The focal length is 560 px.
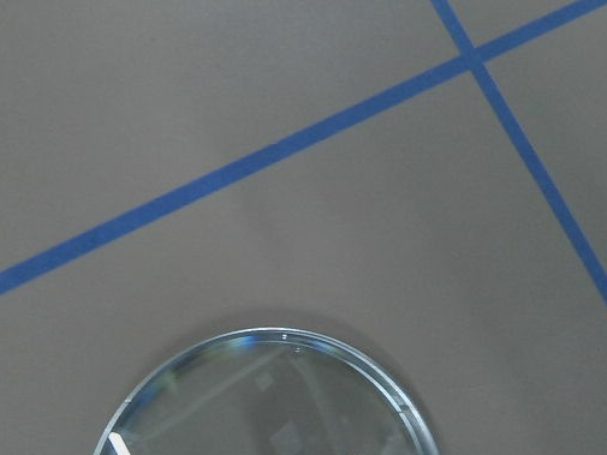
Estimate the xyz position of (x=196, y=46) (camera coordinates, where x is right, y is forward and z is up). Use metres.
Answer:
(-0.059, 0.309, 0.101)

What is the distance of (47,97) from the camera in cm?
28.8

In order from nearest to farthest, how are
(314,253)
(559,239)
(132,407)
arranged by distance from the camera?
(132,407), (314,253), (559,239)

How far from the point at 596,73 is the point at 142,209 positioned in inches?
11.45

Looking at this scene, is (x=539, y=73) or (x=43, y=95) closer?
(x=43, y=95)

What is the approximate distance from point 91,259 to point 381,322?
15.5 cm

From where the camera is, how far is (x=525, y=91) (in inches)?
13.68

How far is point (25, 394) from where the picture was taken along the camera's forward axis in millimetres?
259

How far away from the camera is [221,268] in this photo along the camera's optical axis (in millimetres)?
290

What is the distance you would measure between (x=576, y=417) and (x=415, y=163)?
167mm

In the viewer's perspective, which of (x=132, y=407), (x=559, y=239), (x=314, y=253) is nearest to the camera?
(x=132, y=407)

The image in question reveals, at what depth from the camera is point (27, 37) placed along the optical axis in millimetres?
291

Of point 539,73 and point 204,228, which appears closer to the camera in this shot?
point 204,228

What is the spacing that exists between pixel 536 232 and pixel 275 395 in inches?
6.96

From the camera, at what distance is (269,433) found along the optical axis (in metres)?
0.287

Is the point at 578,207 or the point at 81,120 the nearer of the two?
the point at 81,120

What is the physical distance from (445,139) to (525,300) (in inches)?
4.03

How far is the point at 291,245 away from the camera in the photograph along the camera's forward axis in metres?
0.299

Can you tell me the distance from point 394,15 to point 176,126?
148 mm

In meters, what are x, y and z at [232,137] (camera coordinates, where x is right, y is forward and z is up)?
(-0.039, 0.304, 0.049)

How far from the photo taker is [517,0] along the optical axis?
0.359 metres

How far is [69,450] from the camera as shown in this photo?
0.262m

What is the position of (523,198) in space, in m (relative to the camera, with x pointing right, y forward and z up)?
(0.128, 0.333, 0.017)
